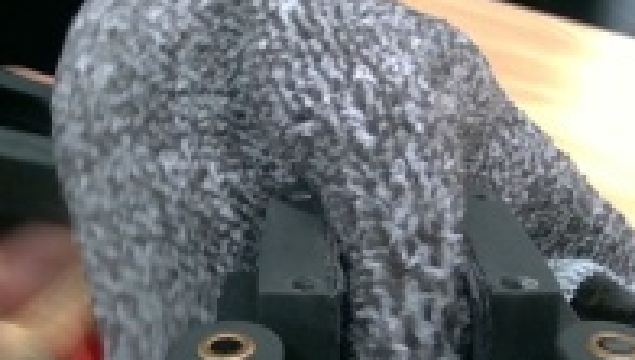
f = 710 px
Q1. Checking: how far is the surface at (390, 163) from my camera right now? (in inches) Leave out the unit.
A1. 3.5

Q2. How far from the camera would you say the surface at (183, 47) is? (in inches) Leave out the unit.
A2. 4.4

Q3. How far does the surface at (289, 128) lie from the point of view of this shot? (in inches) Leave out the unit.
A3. 3.7

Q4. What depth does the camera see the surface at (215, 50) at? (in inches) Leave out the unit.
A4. 4.3

